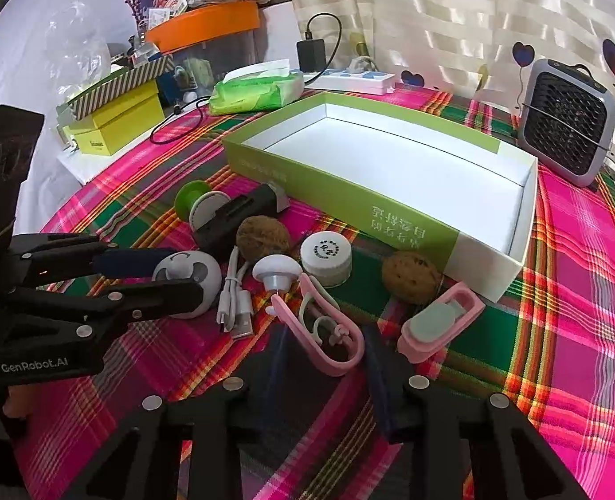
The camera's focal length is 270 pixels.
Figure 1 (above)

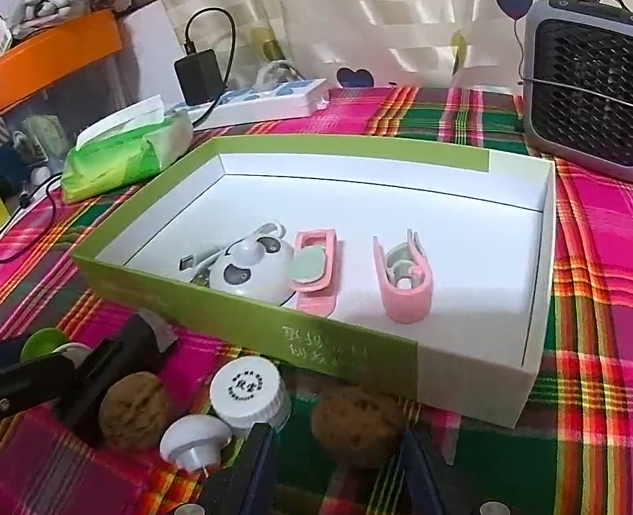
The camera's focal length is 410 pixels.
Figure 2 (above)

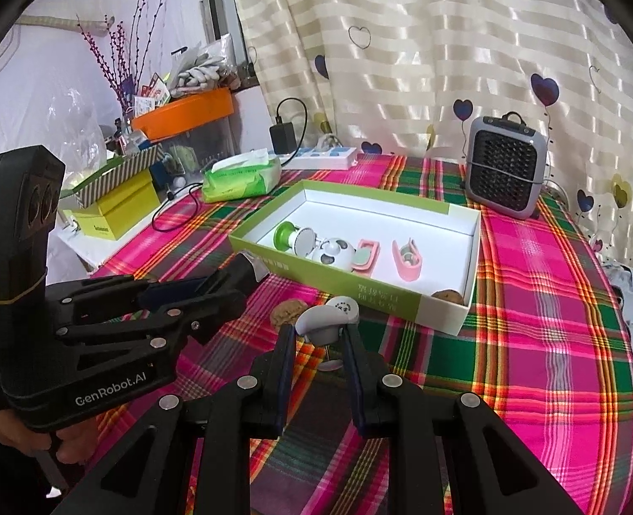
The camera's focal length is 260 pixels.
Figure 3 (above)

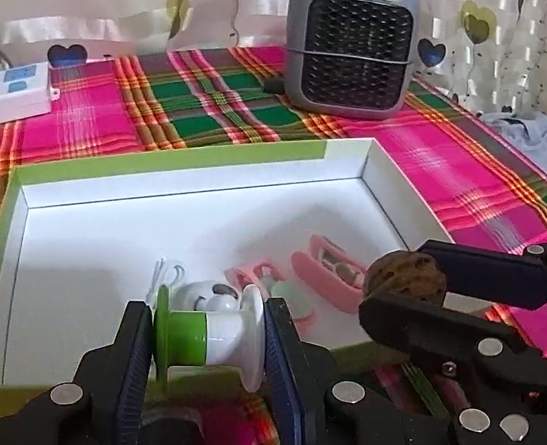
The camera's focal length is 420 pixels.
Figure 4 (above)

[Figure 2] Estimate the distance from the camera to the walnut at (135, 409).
13.0 centimeters

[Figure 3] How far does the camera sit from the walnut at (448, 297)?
17.2 centimeters

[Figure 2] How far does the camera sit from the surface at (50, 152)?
49.8 centimeters

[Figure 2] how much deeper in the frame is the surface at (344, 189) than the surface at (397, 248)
8.0 centimeters

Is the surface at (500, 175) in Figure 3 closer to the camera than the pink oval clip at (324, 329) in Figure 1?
nope

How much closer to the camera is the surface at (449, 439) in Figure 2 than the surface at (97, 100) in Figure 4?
24.2 centimeters

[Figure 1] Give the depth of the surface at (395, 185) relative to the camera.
20.3 centimeters

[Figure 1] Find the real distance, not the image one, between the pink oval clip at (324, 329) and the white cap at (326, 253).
4.2 centimeters

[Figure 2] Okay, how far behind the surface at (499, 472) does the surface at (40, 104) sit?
34.2 centimeters

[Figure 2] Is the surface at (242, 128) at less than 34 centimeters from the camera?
nope

